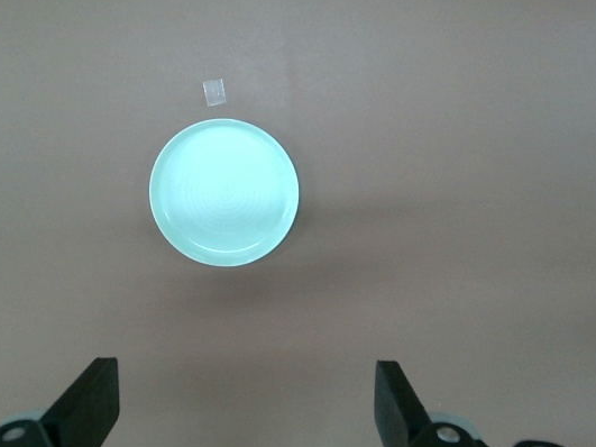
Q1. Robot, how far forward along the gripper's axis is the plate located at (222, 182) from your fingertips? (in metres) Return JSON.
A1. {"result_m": 0.396}

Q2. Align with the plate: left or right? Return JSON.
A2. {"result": "left"}

